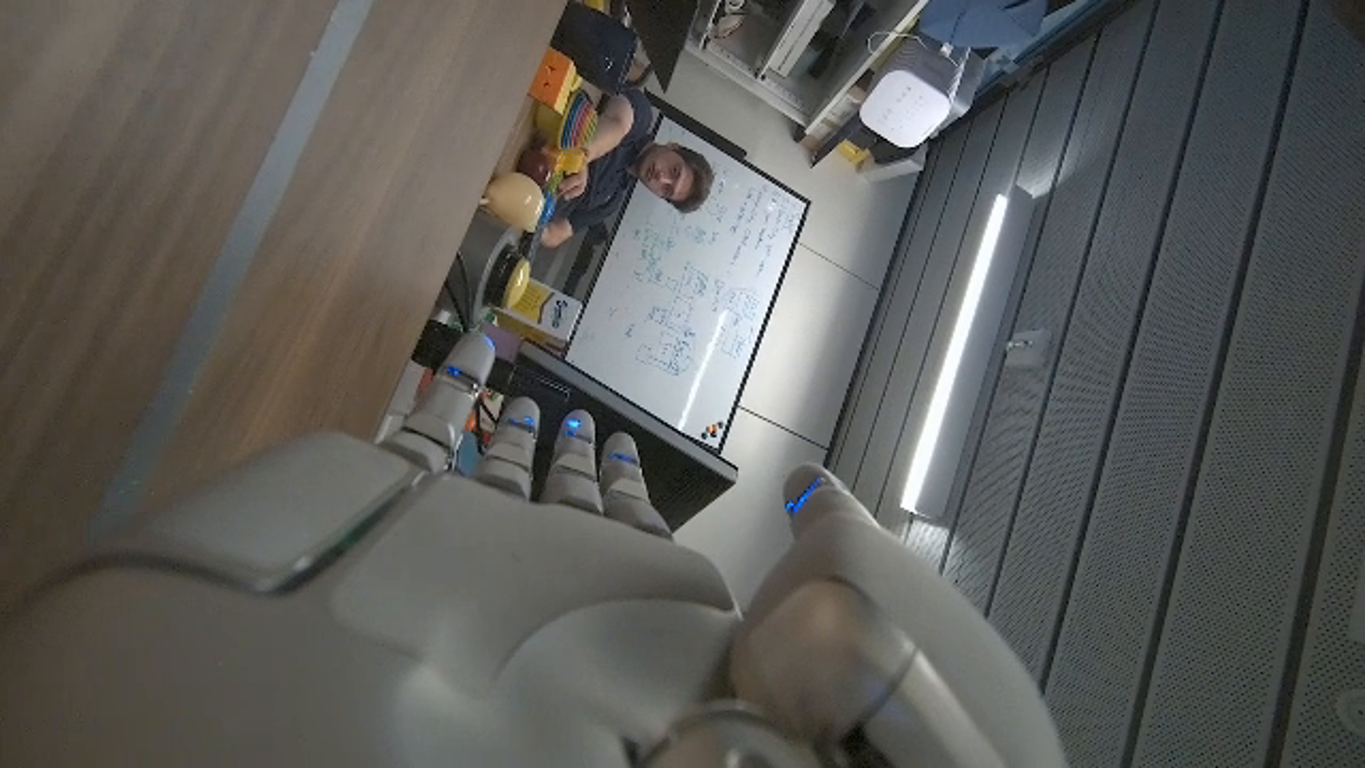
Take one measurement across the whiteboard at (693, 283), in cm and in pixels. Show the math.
Real size ~ 73.7 cm
Edges: (608, 249), (766, 313)
Size in pixels = sqrt((766 - 608)**2 + (313 - 249)**2) = 170 px
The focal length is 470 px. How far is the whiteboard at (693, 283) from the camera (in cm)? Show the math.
Distance from the camera = focal length * real size / size in pixels = 470 * 73.7 / 170 = 203.8 cm
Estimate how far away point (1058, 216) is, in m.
1.685
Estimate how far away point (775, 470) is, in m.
2.354
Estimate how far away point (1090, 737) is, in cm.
113.8
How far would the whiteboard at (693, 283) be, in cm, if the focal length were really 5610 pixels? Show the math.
Distance from the camera = focal length * real size / size in pixels = 5610 * 73.7 / 170 = 2432.1 cm
